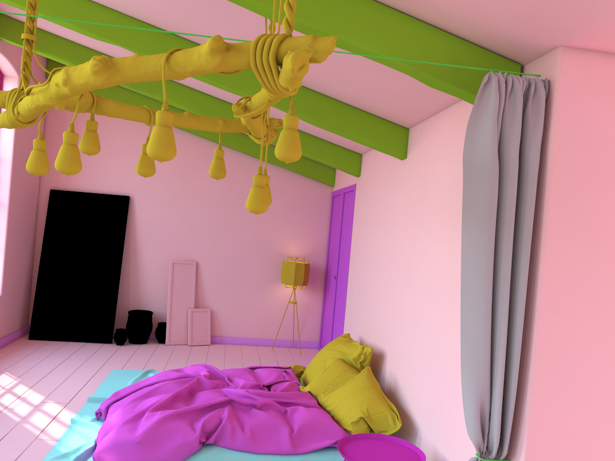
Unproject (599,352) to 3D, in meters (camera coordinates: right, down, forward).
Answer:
(1.52, 0.60, 2.77)

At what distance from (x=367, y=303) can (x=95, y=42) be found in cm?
423

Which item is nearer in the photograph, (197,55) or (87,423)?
(197,55)

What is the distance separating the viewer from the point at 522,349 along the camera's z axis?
2.82 meters

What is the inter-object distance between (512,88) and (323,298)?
6.21 m

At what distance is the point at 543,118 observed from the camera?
2731 mm

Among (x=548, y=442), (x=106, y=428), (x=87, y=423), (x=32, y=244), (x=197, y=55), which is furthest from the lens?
(x=32, y=244)

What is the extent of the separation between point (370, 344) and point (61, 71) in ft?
14.4

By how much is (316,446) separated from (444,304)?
4.82 feet

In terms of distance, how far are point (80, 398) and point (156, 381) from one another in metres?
1.01

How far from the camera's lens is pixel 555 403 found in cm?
274

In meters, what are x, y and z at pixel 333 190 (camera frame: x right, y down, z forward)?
(0.42, -0.74, 8.59)

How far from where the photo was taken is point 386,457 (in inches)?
140

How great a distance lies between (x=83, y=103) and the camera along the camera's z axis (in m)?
2.65

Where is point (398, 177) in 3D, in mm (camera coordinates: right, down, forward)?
(892, -581, 5221)

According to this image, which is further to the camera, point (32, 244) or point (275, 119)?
point (32, 244)

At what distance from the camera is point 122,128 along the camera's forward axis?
820 centimetres

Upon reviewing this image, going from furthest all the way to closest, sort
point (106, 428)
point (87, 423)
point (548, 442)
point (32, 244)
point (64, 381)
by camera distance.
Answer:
point (32, 244) > point (64, 381) > point (87, 423) > point (106, 428) > point (548, 442)

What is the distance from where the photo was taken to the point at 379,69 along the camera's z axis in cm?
384

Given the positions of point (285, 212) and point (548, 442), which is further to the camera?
point (285, 212)

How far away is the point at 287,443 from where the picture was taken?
4063 millimetres

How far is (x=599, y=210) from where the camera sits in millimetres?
2754

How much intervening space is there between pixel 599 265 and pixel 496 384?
82cm
